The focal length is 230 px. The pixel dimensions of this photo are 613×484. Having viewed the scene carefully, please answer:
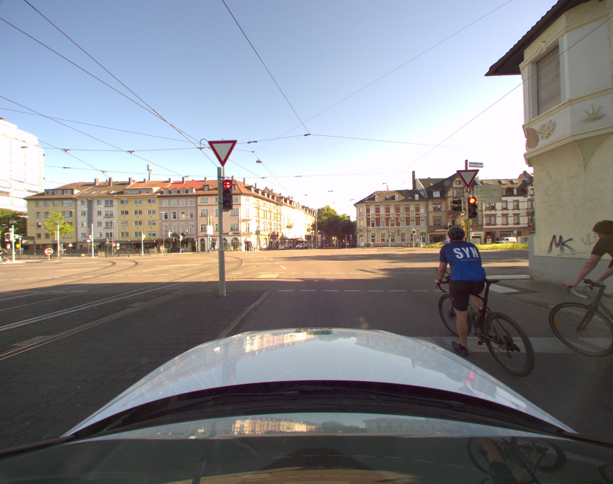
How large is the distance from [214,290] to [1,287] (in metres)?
8.69

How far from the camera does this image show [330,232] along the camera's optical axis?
78.9 m

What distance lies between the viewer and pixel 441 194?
189 feet

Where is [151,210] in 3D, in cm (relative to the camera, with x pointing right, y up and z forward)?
(-4070, 750, 5858)

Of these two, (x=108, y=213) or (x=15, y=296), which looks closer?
(x=15, y=296)

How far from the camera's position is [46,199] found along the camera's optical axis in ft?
191

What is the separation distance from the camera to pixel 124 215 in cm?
5850

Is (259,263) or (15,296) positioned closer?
(15,296)

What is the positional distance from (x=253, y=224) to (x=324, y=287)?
54.7 meters

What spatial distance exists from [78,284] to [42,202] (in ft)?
259

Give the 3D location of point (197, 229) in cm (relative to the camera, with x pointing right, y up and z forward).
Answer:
(-2881, 269, 5822)

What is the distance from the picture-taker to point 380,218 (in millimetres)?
57470

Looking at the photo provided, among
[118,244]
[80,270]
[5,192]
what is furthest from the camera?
[5,192]

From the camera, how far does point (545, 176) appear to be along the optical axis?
7182 millimetres

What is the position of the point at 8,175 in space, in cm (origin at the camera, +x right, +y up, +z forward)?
(-9748, 2068, 7400)

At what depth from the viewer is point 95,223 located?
58.6 metres

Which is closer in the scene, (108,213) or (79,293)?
(79,293)

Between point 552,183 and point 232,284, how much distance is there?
1062 centimetres

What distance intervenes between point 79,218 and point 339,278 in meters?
78.3

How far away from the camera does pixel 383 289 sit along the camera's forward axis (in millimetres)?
7171

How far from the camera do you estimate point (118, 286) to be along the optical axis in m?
8.05

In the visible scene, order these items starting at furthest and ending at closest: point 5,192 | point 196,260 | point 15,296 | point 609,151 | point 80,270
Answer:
point 5,192 > point 196,260 > point 80,270 > point 15,296 > point 609,151

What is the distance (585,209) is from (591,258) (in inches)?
206
